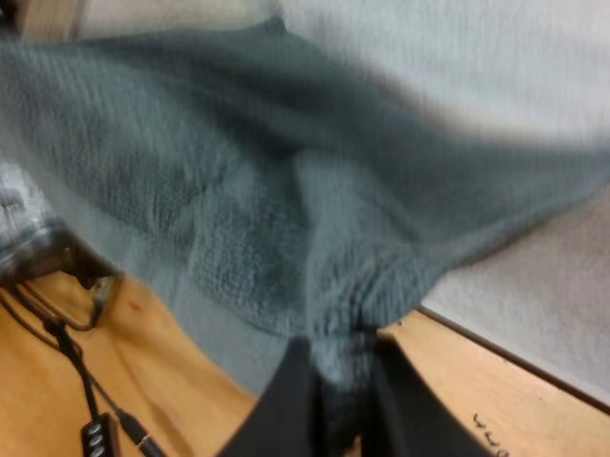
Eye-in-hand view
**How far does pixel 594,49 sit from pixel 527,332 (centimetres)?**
18.5

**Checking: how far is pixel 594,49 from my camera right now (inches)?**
14.3

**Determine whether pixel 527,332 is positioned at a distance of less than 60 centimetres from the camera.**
yes

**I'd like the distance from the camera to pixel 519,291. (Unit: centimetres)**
39.1

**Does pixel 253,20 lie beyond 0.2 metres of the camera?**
yes

